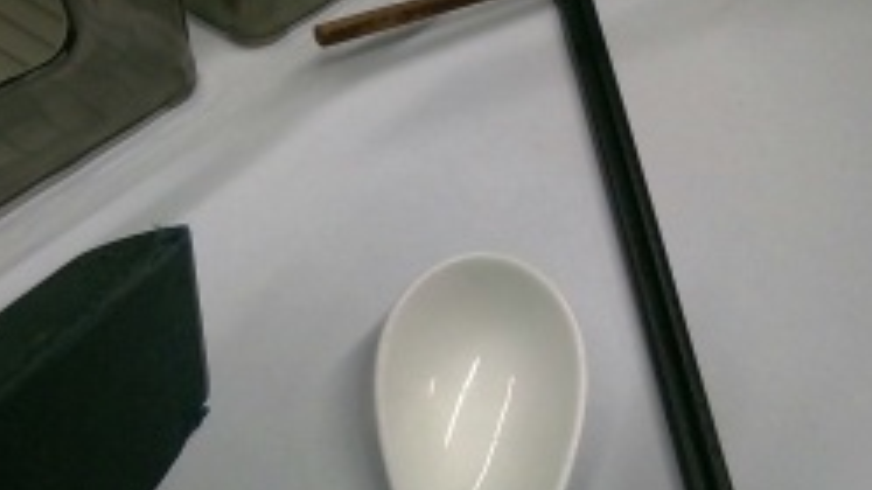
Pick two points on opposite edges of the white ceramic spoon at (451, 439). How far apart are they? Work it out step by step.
Real size ~ 3.8 cm
Opposite edges: (379, 439), (576, 439)
Size in the image = 576 - 379 = 197 px
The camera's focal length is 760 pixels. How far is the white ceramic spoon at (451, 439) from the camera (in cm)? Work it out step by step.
Depth = focal length * real size / size in the image = 760 * 3.8 / 197 = 14.7 cm
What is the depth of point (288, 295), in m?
0.178
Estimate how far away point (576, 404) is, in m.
0.152
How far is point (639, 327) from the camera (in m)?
0.183
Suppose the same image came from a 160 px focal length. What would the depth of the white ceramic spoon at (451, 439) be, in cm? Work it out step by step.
Depth = focal length * real size / size in the image = 160 * 3.8 / 197 = 3.1 cm
